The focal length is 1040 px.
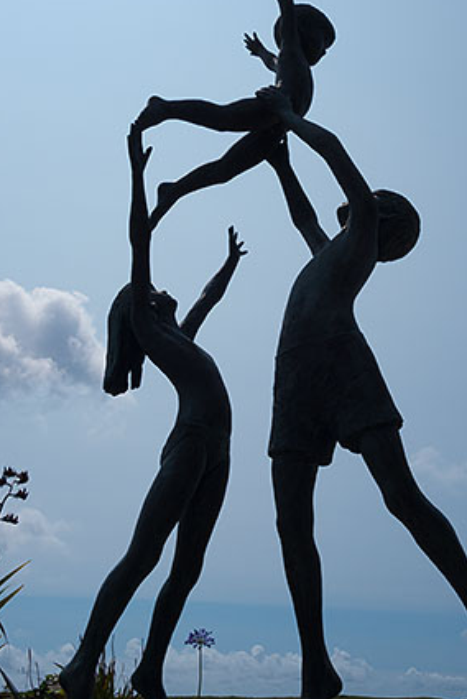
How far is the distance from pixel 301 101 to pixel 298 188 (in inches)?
15.6

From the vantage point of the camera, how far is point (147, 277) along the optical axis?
4515mm

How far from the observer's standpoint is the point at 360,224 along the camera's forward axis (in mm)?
4198

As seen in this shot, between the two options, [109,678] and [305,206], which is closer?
[305,206]

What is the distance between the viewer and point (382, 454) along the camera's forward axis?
3.95m

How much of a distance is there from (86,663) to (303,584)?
2.97ft

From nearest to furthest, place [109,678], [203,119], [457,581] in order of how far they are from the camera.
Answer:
1. [457,581]
2. [203,119]
3. [109,678]

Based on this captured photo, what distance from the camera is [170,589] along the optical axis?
14.4 ft

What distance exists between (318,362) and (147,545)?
1.00 m

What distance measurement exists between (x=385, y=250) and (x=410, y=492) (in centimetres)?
116

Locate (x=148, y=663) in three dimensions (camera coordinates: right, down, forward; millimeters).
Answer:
(-352, 1306, 4302)

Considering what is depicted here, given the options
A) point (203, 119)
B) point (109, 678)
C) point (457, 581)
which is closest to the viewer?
point (457, 581)

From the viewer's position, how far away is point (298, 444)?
4.16 metres

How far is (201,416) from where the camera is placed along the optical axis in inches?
169

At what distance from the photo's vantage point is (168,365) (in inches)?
174

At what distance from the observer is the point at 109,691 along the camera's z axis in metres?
6.92

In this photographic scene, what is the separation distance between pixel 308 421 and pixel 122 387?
0.99 meters

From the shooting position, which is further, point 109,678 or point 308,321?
point 109,678

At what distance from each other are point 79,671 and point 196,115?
2444 millimetres

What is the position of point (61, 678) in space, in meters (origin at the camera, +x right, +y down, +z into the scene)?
(-0.68, 1.30, 4.11)

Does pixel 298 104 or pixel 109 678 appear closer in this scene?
pixel 298 104

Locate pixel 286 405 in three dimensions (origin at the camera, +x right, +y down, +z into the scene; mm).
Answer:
(217, 226, 4199)

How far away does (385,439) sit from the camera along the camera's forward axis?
397 centimetres
